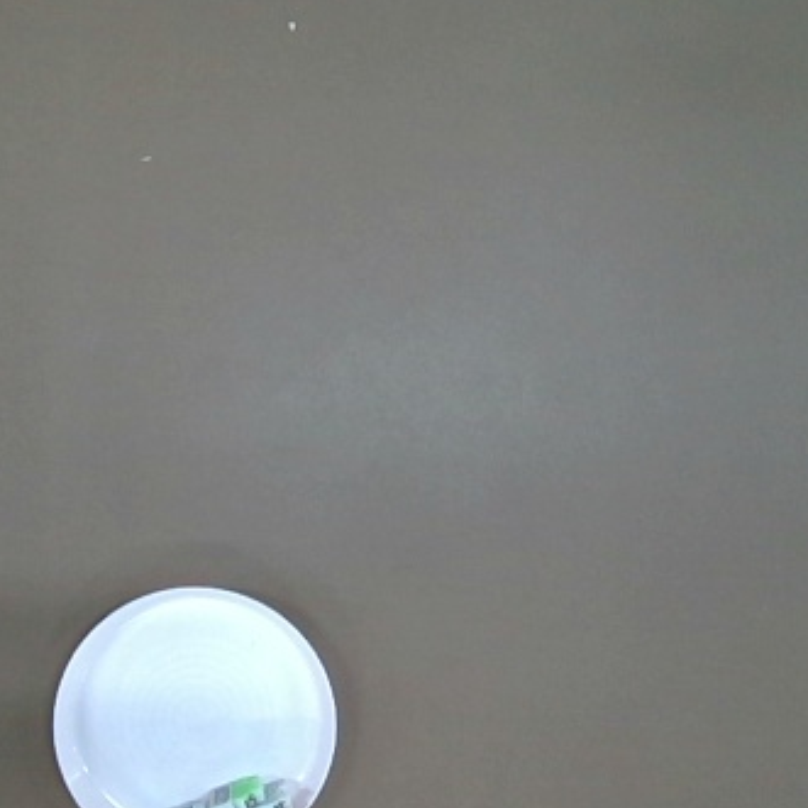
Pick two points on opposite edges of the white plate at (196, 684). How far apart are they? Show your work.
Physical size ≈ 18.4 cm
Edges: (54, 727), (335, 727)
Apparent size = 335 − 54 = 281 px
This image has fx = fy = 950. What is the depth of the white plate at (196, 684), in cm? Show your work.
Depth = focal length × physical size / apparent size = 950 × 18.4 / 281 = 62.2 cm
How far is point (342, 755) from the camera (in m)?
0.638
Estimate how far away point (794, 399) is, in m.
0.637
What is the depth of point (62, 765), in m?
0.612
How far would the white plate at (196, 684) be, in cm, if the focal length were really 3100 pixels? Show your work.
Depth = focal length × physical size / apparent size = 3100 × 18.4 / 281 = 203.0 cm
